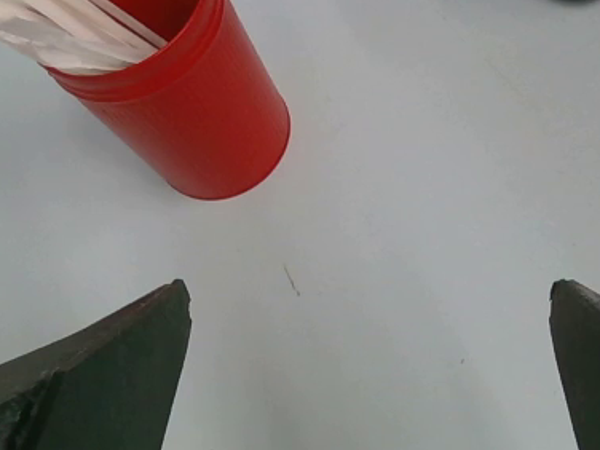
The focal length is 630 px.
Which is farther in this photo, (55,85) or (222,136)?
(55,85)

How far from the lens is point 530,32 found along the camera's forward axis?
44.4 centimetres

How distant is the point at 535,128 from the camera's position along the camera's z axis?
1.366 feet

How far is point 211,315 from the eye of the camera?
1.415 feet

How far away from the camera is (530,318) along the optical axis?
0.372m

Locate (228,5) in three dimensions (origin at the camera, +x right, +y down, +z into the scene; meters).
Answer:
(-0.040, -0.126, 0.363)

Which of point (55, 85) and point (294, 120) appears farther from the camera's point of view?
point (55, 85)

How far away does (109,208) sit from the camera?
0.485m

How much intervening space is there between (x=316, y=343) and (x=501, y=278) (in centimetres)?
12.6

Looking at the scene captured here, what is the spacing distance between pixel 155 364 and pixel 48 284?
375 millimetres

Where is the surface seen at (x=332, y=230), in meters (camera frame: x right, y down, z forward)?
(0.023, 0.004, 0.430)

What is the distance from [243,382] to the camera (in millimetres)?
408

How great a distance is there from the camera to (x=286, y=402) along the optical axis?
39.5 cm

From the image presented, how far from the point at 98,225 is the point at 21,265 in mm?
64

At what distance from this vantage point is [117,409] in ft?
0.372

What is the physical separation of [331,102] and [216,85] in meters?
0.129

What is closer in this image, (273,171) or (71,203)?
(273,171)
